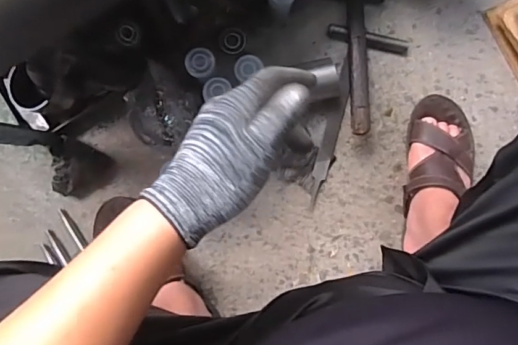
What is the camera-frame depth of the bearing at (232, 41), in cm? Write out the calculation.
Edge pixels: (218, 41), (246, 41)
Real span across the line of sight ≈ 4.8 cm
Span in the image = 246 - 218 = 28 px
Focal length ≈ 460 px
Depth = focal length × real span / span in the image = 460 × 4.8 / 28 = 78.9 cm
